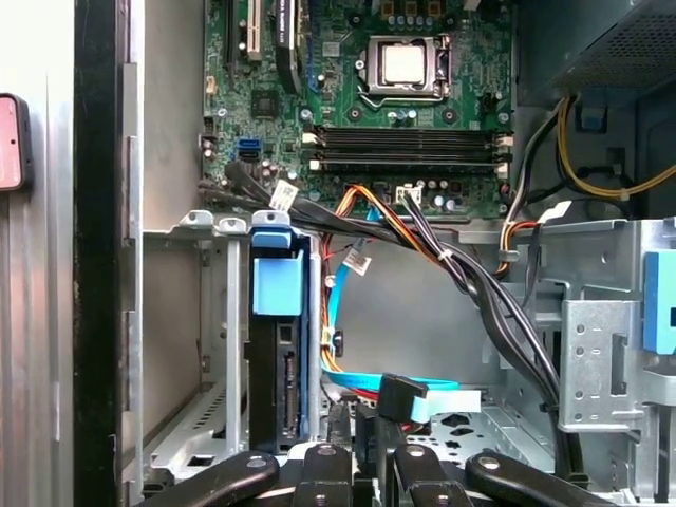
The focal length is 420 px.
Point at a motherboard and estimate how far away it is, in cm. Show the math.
Position in the image: (383, 95)
Edge pixels: (204, 110), (511, 110)
Span in pixels = 511 - 204 = 307 px
Physical span ≈ 24.4 cm
Distance = focal length · physical span / span in pixels = 420 · 24.4 / 307 = 33.4 cm
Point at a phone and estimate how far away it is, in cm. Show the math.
Position in the image: (15, 124)
Edge pixels: (16, 96), (16, 189)
Span in pixels = 189 - 96 = 93 px
Physical span ≈ 7.5 cm
Distance = focal length · physical span / span in pixels = 420 · 7.5 / 93 = 33.9 cm
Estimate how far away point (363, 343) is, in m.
0.353
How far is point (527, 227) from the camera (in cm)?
30.6
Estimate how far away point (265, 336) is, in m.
0.197
